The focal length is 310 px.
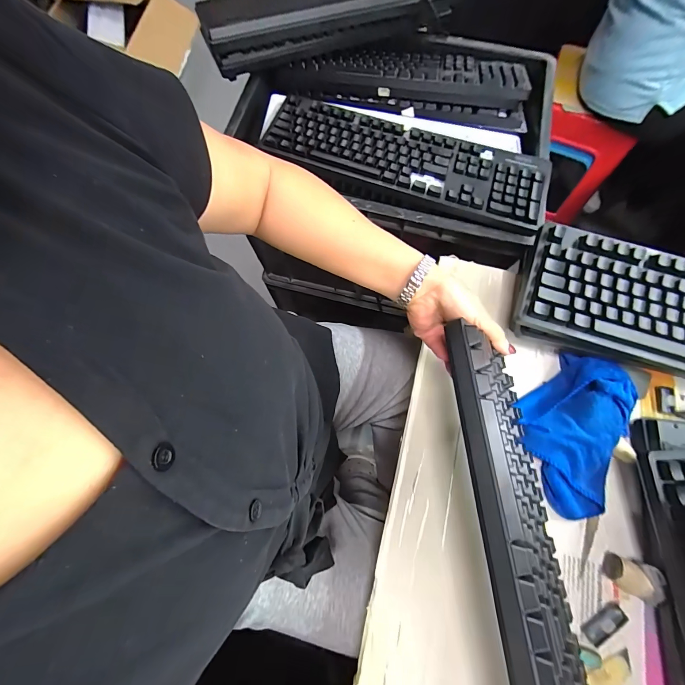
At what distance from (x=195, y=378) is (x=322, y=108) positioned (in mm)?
534

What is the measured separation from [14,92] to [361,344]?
0.475 meters

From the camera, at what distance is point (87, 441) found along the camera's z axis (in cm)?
12.8

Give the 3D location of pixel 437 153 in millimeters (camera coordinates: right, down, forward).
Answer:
(150, -297, 494)

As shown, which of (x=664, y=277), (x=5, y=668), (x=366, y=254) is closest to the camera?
(x=5, y=668)

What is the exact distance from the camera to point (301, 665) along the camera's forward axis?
0.542 meters

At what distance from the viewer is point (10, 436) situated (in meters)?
0.113

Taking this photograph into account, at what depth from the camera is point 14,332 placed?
0.109 metres

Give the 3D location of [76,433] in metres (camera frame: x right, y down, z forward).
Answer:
(-0.106, 0.036, 0.126)

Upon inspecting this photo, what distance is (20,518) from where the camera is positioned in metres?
0.113

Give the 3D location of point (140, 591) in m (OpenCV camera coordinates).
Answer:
(-0.091, 0.112, 0.141)

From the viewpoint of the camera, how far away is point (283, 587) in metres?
0.406

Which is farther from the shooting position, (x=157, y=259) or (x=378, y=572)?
(x=378, y=572)

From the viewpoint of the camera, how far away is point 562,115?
878mm

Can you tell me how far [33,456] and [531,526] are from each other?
358 mm

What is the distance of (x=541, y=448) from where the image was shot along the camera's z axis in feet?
1.291

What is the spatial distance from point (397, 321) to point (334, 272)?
48.2 cm

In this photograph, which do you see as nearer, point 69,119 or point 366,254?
point 69,119

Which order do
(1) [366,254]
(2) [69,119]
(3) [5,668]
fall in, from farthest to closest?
(1) [366,254], (2) [69,119], (3) [5,668]

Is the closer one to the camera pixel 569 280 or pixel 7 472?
pixel 7 472

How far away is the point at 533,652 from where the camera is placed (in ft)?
0.767

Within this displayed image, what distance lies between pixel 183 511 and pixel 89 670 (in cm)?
6.1

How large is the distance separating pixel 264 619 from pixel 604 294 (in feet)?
1.932
